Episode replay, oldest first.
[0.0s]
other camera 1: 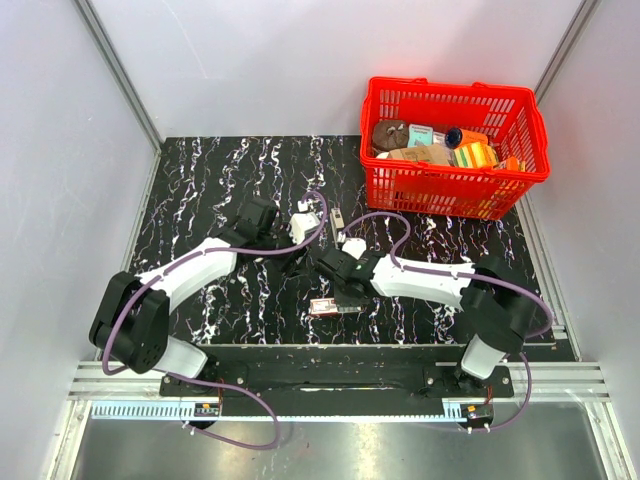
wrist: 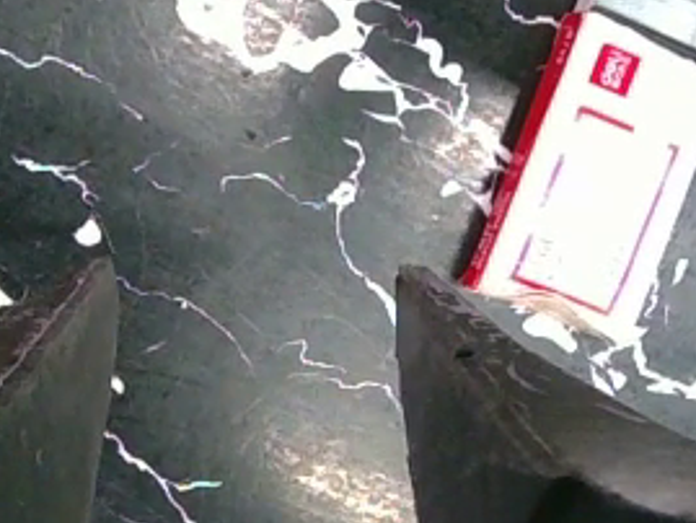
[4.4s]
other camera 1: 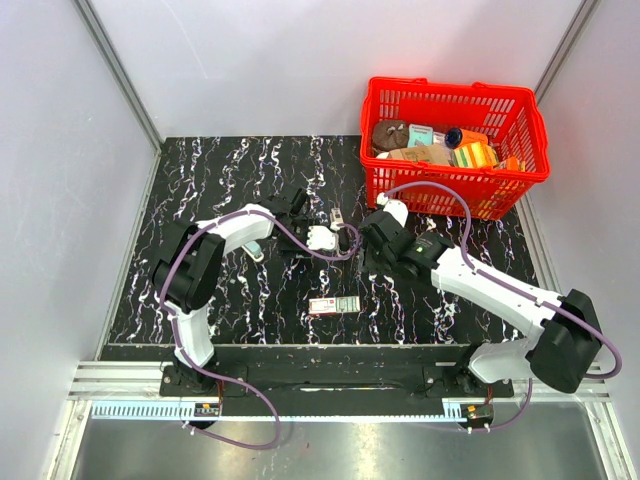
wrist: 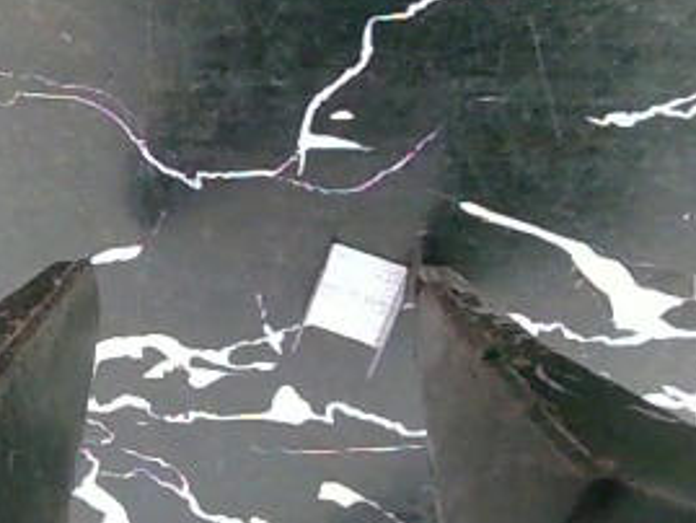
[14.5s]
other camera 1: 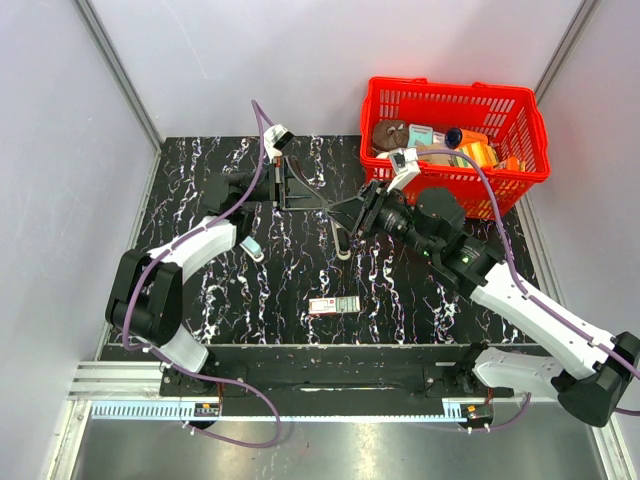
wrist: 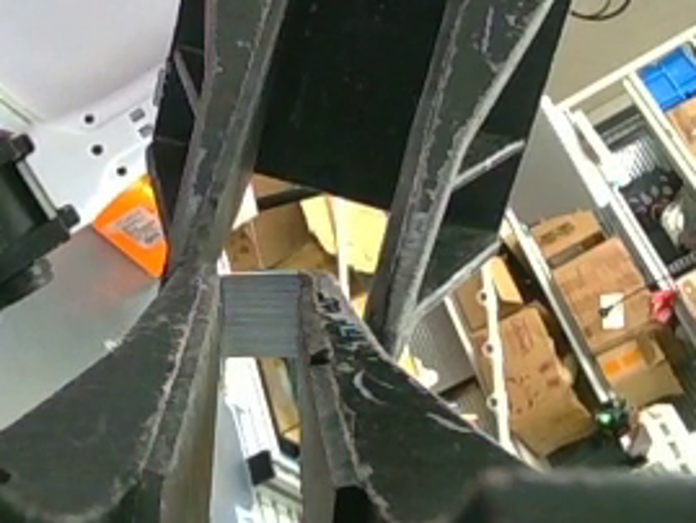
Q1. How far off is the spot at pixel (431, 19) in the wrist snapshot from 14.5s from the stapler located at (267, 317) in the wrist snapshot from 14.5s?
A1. It comes to 87 millimetres.

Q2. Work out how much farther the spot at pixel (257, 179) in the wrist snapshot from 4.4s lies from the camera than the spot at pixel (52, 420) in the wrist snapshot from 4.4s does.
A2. Roughly 29 millimetres farther from the camera.

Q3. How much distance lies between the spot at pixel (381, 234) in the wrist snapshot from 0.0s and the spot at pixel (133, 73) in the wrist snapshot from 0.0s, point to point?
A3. About 67 millimetres apart.

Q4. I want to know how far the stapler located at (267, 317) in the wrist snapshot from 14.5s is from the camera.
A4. 151 millimetres from the camera.

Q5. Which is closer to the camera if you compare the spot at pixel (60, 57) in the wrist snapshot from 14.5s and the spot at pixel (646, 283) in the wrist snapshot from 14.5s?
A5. That would be the spot at pixel (60, 57) in the wrist snapshot from 14.5s.

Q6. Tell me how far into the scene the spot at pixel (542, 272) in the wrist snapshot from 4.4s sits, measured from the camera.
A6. Maybe 150 millimetres.

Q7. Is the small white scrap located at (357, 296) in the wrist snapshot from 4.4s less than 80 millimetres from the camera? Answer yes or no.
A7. No

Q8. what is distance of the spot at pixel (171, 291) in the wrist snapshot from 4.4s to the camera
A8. I'd estimate 163 millimetres.

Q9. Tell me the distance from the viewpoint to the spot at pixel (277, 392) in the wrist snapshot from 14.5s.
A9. Approximately 1136 millimetres.

